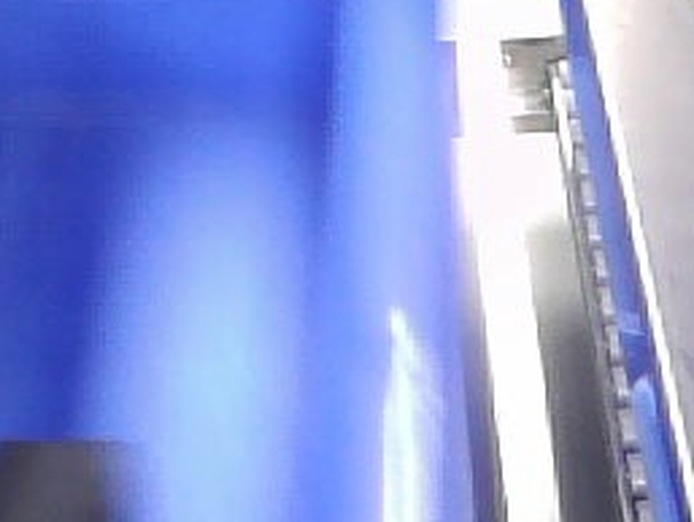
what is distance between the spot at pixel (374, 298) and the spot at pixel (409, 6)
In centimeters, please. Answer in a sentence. The estimated distance from the spot at pixel (409, 6) to the spot at pixel (374, 298) is 6.1 cm.
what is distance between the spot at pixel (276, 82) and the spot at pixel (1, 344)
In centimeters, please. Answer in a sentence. The estimated distance from the spot at pixel (1, 344) to the spot at pixel (276, 82) is 10.5 cm.
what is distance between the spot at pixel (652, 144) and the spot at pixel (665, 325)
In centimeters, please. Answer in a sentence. The estimated distance from the spot at pixel (665, 325) to the spot at pixel (652, 144) is 6.1 cm.
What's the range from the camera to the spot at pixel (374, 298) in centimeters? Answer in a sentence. The range from the camera to the spot at pixel (374, 298) is 18.0 cm.
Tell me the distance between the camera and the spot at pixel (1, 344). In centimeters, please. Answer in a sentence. Along the camera's viewing axis, the spot at pixel (1, 344) is 36.1 cm out.
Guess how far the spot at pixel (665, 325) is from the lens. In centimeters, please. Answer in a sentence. The distance between the lens and the spot at pixel (665, 325) is 34.1 cm.
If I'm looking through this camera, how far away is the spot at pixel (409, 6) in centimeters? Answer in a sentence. The depth of the spot at pixel (409, 6) is 21.8 cm.
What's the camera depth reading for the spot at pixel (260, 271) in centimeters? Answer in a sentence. Looking through the camera, the spot at pixel (260, 271) is about 36.8 cm away.
